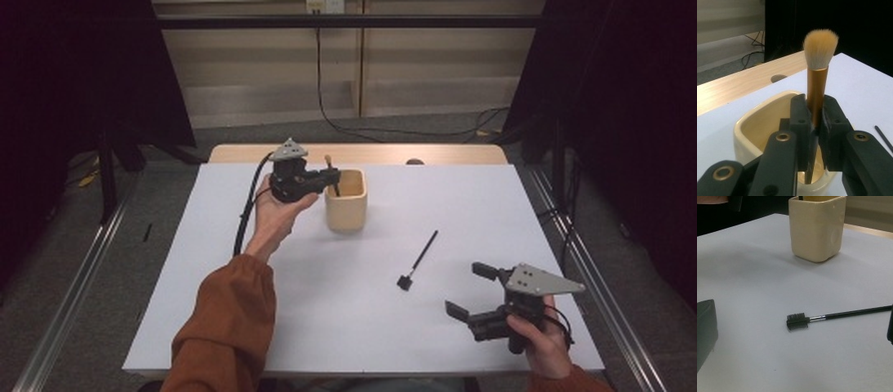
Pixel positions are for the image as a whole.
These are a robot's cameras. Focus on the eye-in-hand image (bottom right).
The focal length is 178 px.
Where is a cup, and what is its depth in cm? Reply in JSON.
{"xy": [816, 226], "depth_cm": 29.7}
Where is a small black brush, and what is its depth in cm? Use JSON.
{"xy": [833, 317], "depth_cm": 22.8}
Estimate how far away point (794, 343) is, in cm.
20.3
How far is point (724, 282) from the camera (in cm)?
32.1
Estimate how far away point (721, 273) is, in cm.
34.8
